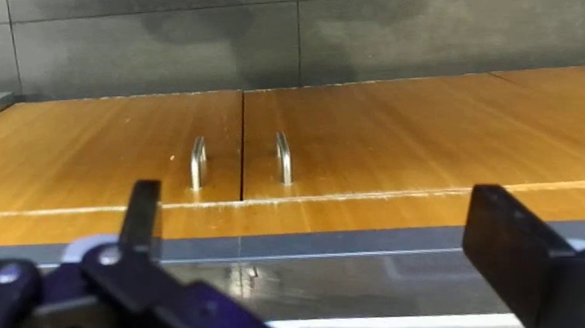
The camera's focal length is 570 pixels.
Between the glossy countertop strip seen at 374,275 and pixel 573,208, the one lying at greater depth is pixel 573,208.
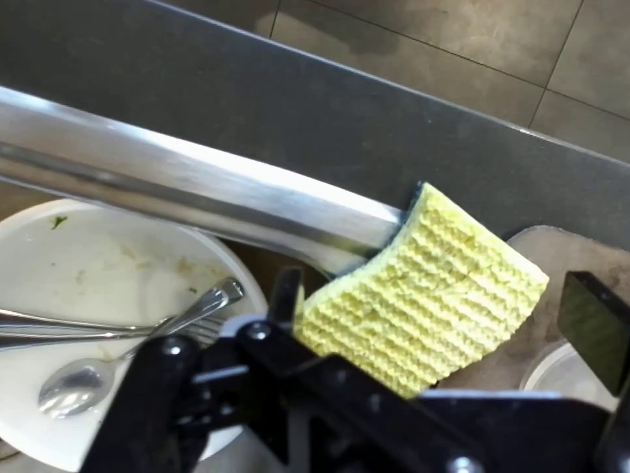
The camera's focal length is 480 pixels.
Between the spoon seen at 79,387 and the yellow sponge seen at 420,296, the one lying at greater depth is the spoon.
